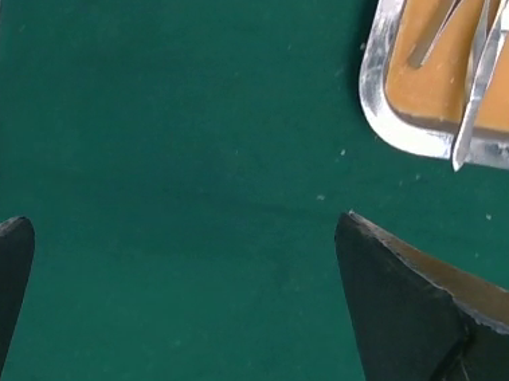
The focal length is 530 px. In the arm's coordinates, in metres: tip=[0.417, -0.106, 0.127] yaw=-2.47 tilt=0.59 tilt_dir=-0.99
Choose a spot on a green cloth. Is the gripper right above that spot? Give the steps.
Green cloth: pixel (183, 141)
Where the gripper would land: (180, 131)
Gap right in the image ≈ 0.001 m
Gap up in the image ≈ -0.005 m
Image right, in the arm's axes = (cos(yaw), sin(yaw)) = (cos(-2.47), sin(-2.47)) = (-0.783, -0.622)
Image up, in the arm's axes = (-sin(yaw), cos(yaw)) = (0.622, -0.783)
Move = gap right × image right + gap up × image up = 0.001 × (-0.783, -0.622) + (-0.005) × (0.622, -0.783) = (-0.004, 0.003) m
Goal = tip + move = (0.417, -0.106) + (-0.004, 0.003) = (0.413, -0.103) m
Distance to move = √((-0.004)² + 0.003²) = 0.005 m
Lined up (within 0.02 m)? 0.005 < 0.02, so yes
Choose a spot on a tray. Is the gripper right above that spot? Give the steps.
Tray: pixel (412, 105)
Where the gripper would land: (180, 131)
Gap right in the image ≈ 0.113 m
Gap up in the image ≈ 0.014 m
Image right, in the arm's axes = (cos(yaw), sin(yaw)) = (cos(-2.47), sin(-2.47)) = (-0.783, -0.622)
Image up, in the arm's axes = (-sin(yaw), cos(yaw)) = (0.622, -0.783)
Move = gap right × image right + gap up × image up = 0.113 × (-0.783, -0.622) + 0.014 × (0.622, -0.783) = (-0.080, -0.081) m
Goal = tip + move = (0.417, -0.106) + (-0.080, -0.081) = (0.337, -0.187) m
Distance to move = √((-0.080)² + (-0.081)²) = 0.114 m
Lined up (within 0.02 m)? 0.114 ≥ 0.02, so no
